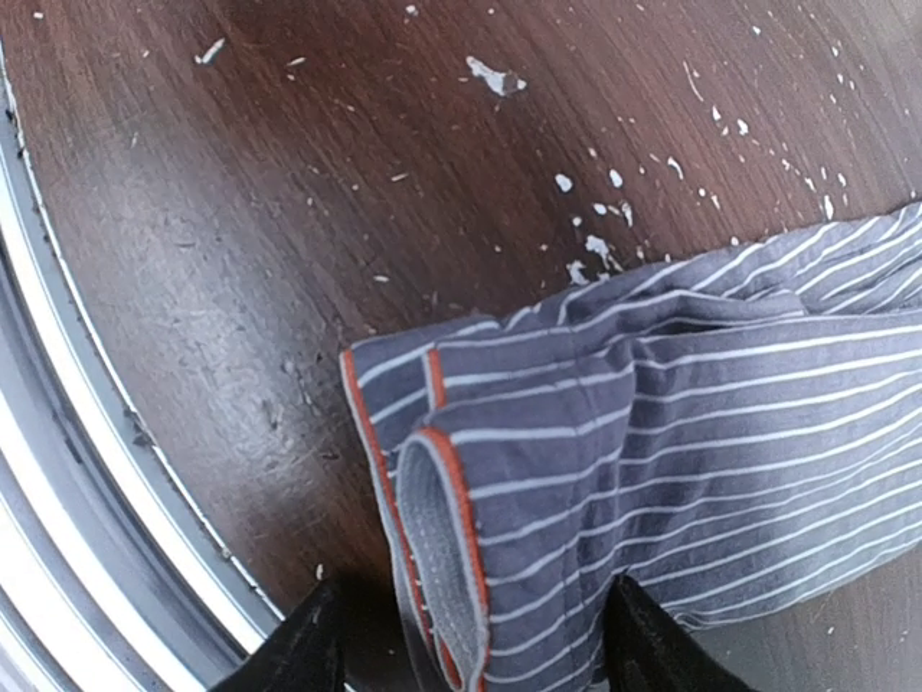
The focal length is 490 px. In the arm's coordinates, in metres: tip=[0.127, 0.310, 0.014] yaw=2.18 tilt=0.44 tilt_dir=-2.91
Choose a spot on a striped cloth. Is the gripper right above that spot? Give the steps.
Striped cloth: at (696, 426)
Where the gripper would land: (475, 606)
Error right in the image: about 0.047 m
Error up in the image: about 0.037 m
Image right, in the arm's axes = (cos(yaw), sin(yaw)) = (cos(2.18), sin(2.18)) = (-0.572, 0.820)
Image up, in the arm's axes = (-sin(yaw), cos(yaw)) = (-0.820, -0.572)
Move = error right * image right + error up * image up = 0.047 * (-0.572, 0.820) + 0.037 * (-0.820, -0.572) = (-0.057, 0.017) m
Goal = tip + move = (0.127, 0.310) + (-0.057, 0.017) = (0.070, 0.327) m
Length of the move = sqrt((-0.057)^2 + 0.017^2) = 0.059 m
Lined up (within 0.02 m)? 0.059 >= 0.02, so no
